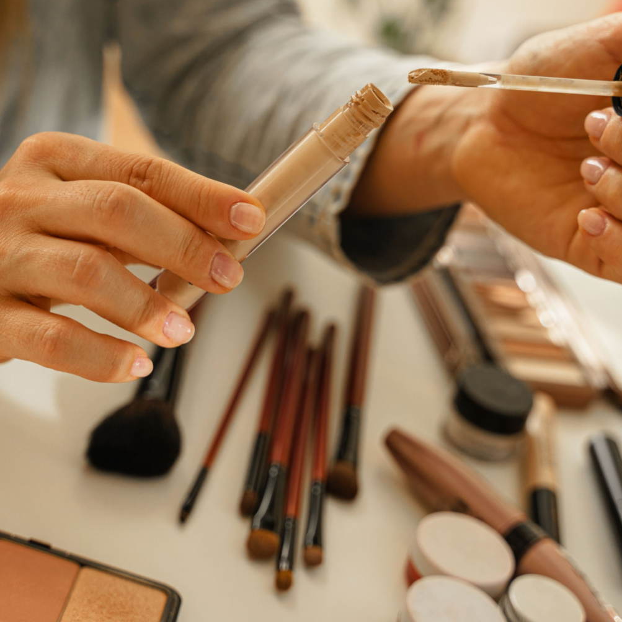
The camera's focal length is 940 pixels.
**Question:** Estimate depth: the makeup brush near [279, 448].
**Answer:** The z-distance from the camera to the makeup brush near [279, 448] is 0.428 meters.

**Question:** Let me know the depth of pixel [358, 374].
**Answer:** The range from the camera to pixel [358, 374] is 0.503 meters.

**Question:** Along the viewing direction, how far away is the large powder brush near [144, 424]?
**Answer:** The image puts the large powder brush near [144, 424] at a depth of 0.399 meters.

**Question:** From where this photo was taken, how far away is the angled eyeliner brush near [227, 413]?
**Answer:** The distance between the camera and the angled eyeliner brush near [227, 413] comes out to 0.454 meters.

**Question:** Distance from the angled eyeliner brush near [227, 413] to the makeup brush near [279, 448]?
**Answer:** Going straight from the makeup brush near [279, 448] to the angled eyeliner brush near [227, 413] covers 0.040 meters.

**Question:** Pixel [257, 116] and pixel [60, 432]: which one is nearer to the camera?
**Answer:** Comparing pixel [257, 116] with pixel [60, 432], the nearer to the camera is pixel [60, 432].

**Question:** How far apart are pixel [257, 116] and the large powder brush near [144, 424] in real space, point to point?
**Answer:** The actual distance between pixel [257, 116] and the large powder brush near [144, 424] is close to 0.224 meters.

**Question:** Please tell me the depth of pixel [201, 149] as seen from the camera.
**Answer:** The image puts pixel [201, 149] at a depth of 0.602 meters.

